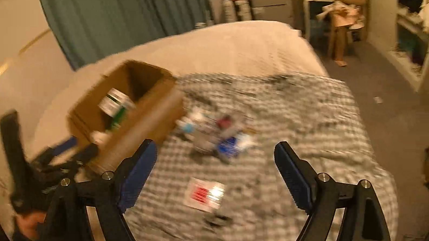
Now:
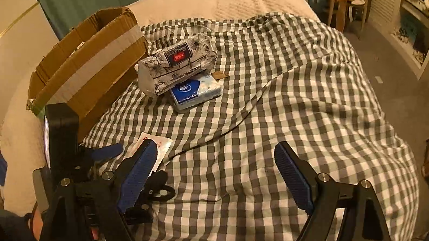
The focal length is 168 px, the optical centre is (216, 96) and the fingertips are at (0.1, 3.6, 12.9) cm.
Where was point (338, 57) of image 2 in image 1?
[339, 112]
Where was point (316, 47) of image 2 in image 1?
[322, 105]
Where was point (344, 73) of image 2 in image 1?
[342, 126]
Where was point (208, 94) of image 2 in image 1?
[243, 147]
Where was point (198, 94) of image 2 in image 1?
[235, 148]
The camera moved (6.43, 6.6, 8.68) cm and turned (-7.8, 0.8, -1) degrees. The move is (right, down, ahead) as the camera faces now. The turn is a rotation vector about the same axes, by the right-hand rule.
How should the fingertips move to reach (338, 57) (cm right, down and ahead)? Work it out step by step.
In image 1: (339, 112)
Lens distortion: too large to triangulate
Depth ≈ 22.8 cm
Right of the camera ≈ 21.3 cm
Down from the camera ≈ -6.7 cm
Offset = (right, down, depth) - fingertips = (21.3, -6.7, 22.8) - (0.1, 3.6, 12.9) = (21.2, -10.3, 9.9) cm
Is that point where the fingertips would close? no
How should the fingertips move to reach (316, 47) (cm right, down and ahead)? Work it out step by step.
In image 1: (322, 105)
Lens distortion: too large to triangulate
Depth ≈ 24.9 cm
Right of the camera ≈ 17.7 cm
Down from the camera ≈ -8.6 cm
Offset = (right, down, depth) - fingertips = (17.7, -8.6, 24.9) - (0.1, 3.6, 12.9) = (17.6, -12.2, 12.0) cm
Is that point where the fingertips would close? no
